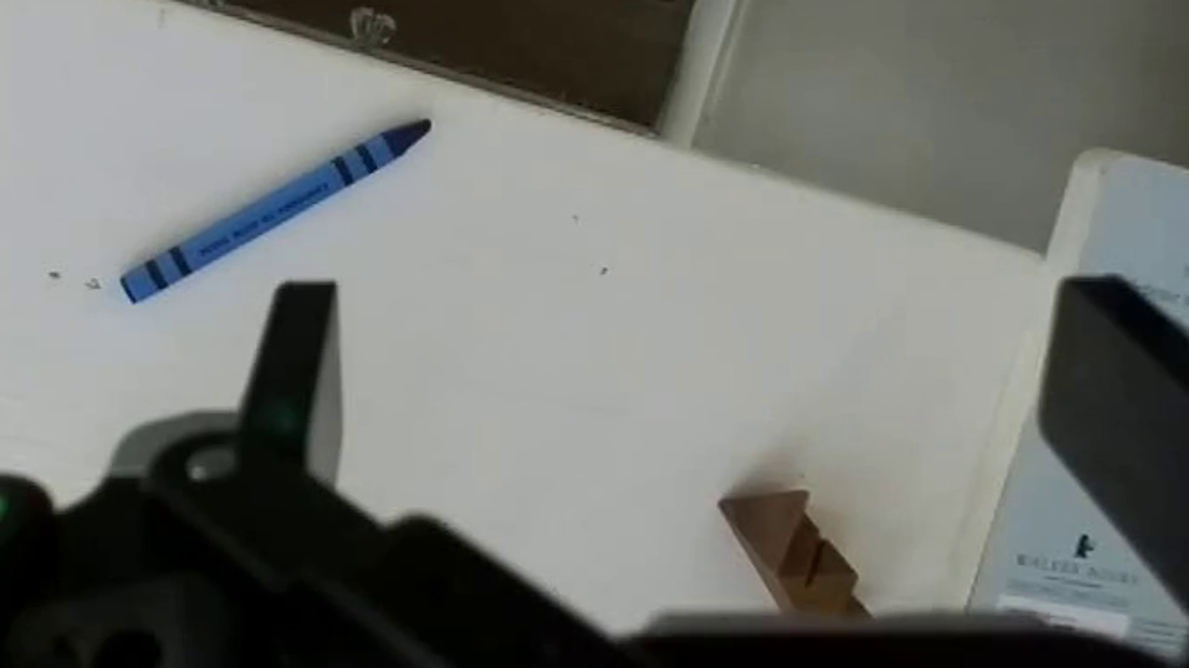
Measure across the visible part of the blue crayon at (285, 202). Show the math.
Actual size ~ 8.6 cm
Edge pixels: (123, 292), (430, 123)
Size in pixels = sqrt((430 - 123)**2 + (292 - 123)**2) = 350 px
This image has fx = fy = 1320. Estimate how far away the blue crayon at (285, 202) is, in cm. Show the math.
Depth = focal length * actual size / size in pixels = 1320 * 8.6 / 350 = 32.4 cm
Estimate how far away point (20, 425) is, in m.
0.33
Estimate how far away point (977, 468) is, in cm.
40.7
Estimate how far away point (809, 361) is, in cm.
38.1
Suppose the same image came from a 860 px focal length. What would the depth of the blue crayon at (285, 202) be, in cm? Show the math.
Depth = focal length * actual size / size in pixels = 860 * 8.6 / 350 = 21.1 cm
